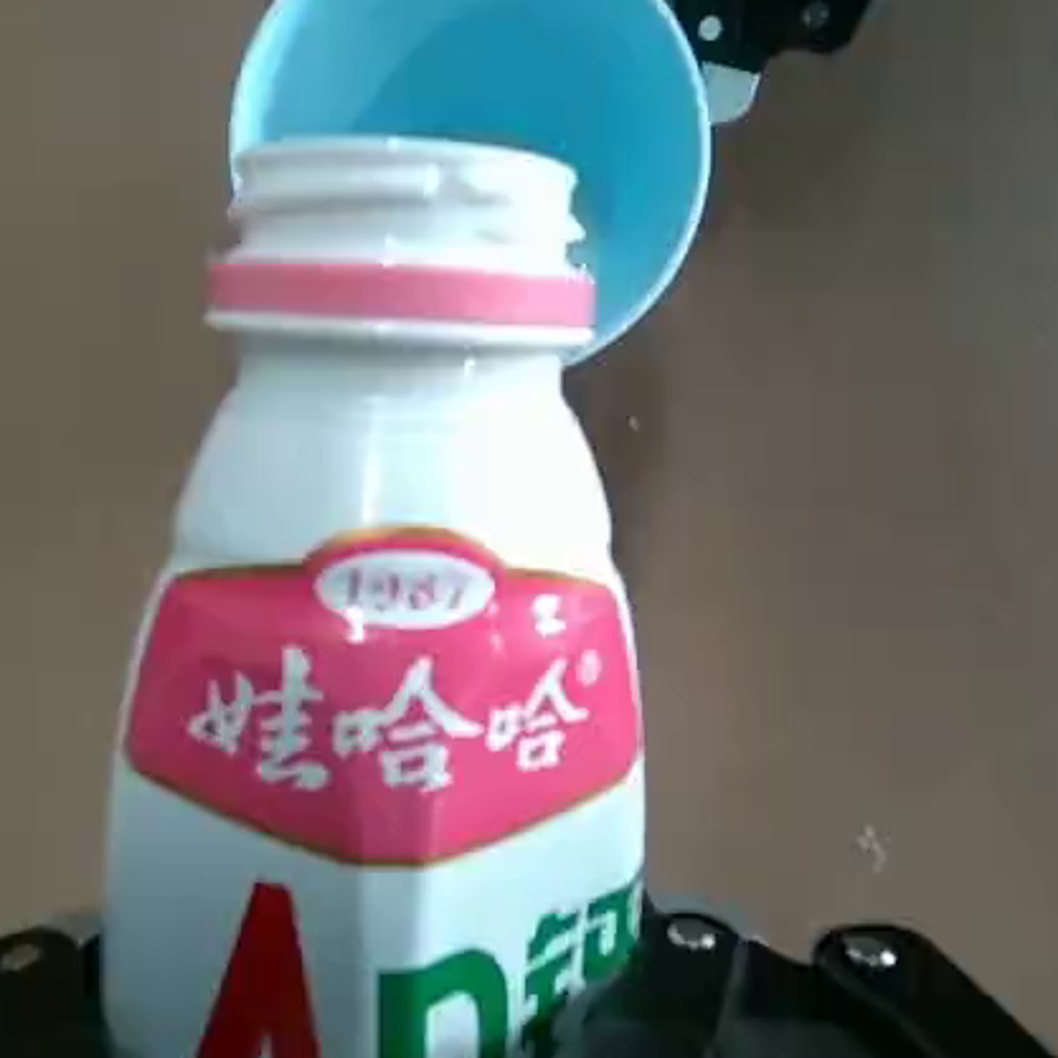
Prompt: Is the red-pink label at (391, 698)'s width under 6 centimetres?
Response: yep

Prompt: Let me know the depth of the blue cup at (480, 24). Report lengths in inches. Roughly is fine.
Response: 7 inches.

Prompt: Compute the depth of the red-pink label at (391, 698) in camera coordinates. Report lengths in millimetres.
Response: It's roughly 85 millimetres from the lens.

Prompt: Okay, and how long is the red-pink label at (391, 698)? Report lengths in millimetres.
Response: Roughly 49 millimetres.

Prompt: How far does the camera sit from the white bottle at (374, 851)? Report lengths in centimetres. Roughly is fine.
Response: Approximately 8 centimetres.

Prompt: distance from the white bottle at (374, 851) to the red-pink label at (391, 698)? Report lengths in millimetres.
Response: Close to 13 millimetres.

